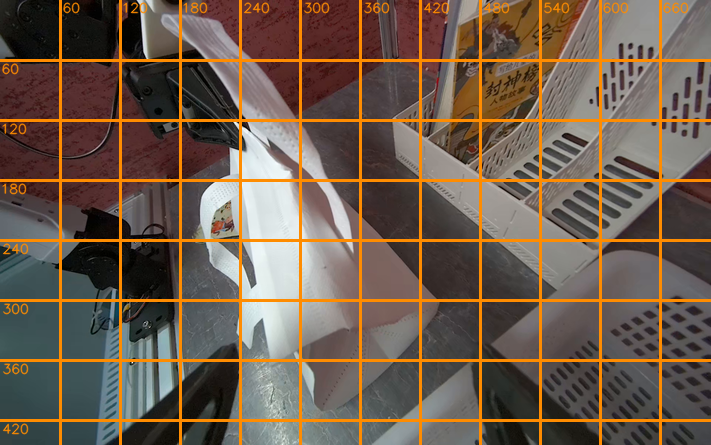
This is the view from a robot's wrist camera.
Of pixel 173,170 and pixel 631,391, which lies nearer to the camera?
Pixel 631,391.
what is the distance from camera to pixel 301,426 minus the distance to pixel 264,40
-29.8 cm.
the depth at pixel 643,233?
32.8 cm.
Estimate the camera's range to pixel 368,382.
29.8 cm.
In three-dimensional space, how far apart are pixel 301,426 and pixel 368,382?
9.4 cm.
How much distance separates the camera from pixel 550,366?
27.4 cm.
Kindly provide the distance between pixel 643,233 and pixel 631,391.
19.4 cm.
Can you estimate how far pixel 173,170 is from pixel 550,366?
84.4 cm.
